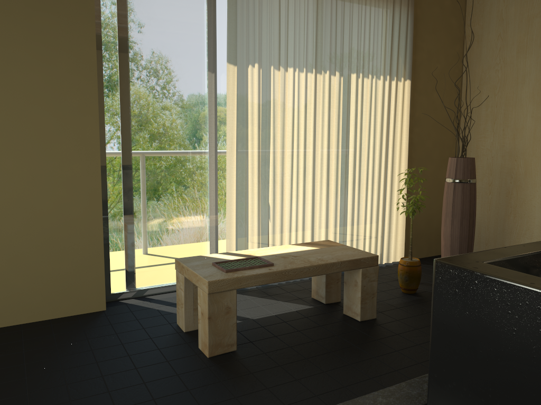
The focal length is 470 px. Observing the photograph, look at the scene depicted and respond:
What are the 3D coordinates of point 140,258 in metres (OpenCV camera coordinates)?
(-0.91, 0.44, 3.27)

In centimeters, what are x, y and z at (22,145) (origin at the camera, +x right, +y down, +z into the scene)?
(-142, -29, 269)

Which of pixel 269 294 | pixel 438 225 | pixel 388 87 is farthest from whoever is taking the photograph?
pixel 438 225

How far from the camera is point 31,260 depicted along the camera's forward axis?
2780 mm

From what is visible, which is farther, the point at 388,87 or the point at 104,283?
the point at 388,87

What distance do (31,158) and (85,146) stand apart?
31 centimetres

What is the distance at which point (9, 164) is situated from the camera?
2.67 meters

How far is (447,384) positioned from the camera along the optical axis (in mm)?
1356

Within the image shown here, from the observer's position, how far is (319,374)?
2206 millimetres

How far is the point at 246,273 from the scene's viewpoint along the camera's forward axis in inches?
96.7

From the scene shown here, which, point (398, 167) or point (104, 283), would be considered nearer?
point (104, 283)

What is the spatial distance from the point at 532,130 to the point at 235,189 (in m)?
2.52

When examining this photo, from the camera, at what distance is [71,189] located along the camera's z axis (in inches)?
112

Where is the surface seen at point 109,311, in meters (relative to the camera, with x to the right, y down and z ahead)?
(-1.03, 0.74, 3.00)

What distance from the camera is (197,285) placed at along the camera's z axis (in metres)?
2.44

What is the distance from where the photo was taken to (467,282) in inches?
50.2

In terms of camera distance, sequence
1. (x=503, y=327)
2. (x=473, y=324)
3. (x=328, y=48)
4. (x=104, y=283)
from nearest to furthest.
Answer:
1. (x=503, y=327)
2. (x=473, y=324)
3. (x=104, y=283)
4. (x=328, y=48)

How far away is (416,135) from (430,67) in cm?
62

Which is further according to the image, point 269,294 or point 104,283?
point 269,294

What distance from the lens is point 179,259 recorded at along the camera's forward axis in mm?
2742

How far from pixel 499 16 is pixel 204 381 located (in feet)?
12.6

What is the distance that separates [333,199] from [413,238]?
104 centimetres

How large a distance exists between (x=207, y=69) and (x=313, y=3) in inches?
37.3
